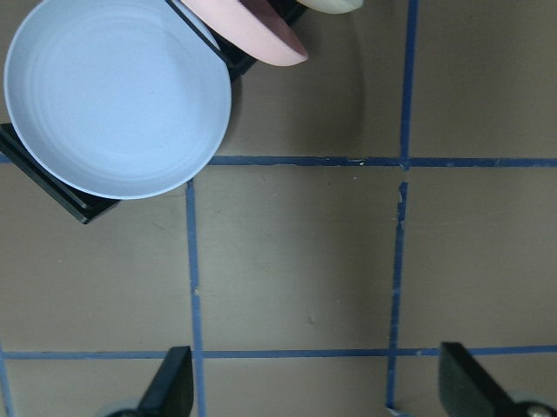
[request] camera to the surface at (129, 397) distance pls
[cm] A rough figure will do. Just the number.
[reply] 50
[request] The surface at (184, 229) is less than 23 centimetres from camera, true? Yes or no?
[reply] no
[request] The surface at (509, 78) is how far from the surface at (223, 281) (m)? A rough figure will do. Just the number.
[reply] 0.39
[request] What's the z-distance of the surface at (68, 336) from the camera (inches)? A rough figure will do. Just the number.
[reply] 19
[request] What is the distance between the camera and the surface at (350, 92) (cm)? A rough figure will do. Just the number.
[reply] 43
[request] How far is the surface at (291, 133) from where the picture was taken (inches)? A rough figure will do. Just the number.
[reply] 17
